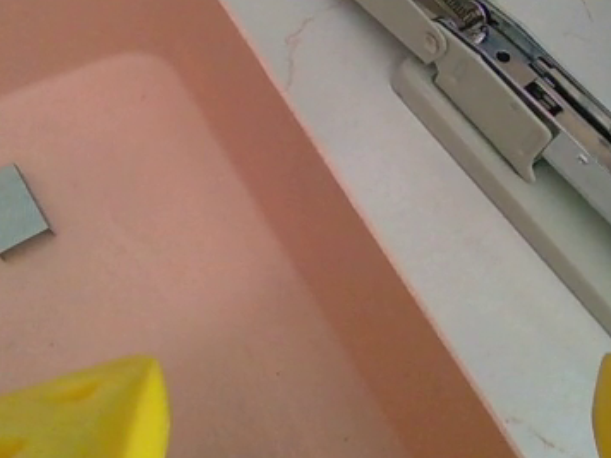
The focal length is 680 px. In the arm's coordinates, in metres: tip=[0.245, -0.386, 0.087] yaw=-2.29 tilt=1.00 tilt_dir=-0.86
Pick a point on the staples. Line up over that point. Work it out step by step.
Staples: pixel (6, 210)
Going straight down, the gripper lands at: (319, 444)
Gap right in the picture ≈ -0.076 m
Gap up in the picture ≈ 0.048 m
Picture right, in the arm's axes = (cos(yaw), sin(yaw)) = (cos(-2.29), sin(-2.29)) = (-0.659, -0.752)
Picture up, in the arm's axes = (-sin(yaw), cos(yaw)) = (0.752, -0.659)
Move = gap right * picture right + gap up * picture up = -0.076 * (-0.659, -0.752) + 0.048 * (0.752, -0.659) = (0.086, 0.026) m
Target = tip + move = (0.245, -0.386) + (0.086, 0.026) = (0.331, -0.360) m
Length of the move = sqrt(0.086^2 + 0.026^2) = 0.090 m
Lined up already (within 0.02 m)? 0.090 >= 0.02, so no
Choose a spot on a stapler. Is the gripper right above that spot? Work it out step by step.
Stapler: pixel (507, 71)
Going straight down, the gripper lands at: (319, 444)
Gap right in the picture ≈ 0.043 m
Gap up in the picture ≈ 0.087 m
Picture right, in the arm's axes = (cos(yaw), sin(yaw)) = (cos(-2.29), sin(-2.29)) = (-0.659, -0.752)
Picture up, in the arm's axes = (-sin(yaw), cos(yaw)) = (0.752, -0.659)
Move = gap right * picture right + gap up * picture up = 0.043 * (-0.659, -0.752) + 0.087 * (0.752, -0.659) = (0.037, -0.090) m
Target = tip + move = (0.245, -0.386) + (0.037, -0.090) = (0.282, -0.476) m
Length of the move = sqrt(0.037^2 + (-0.090)^2) = 0.097 m
Lined up (within 0.02 m)? 0.097 >= 0.02, so no
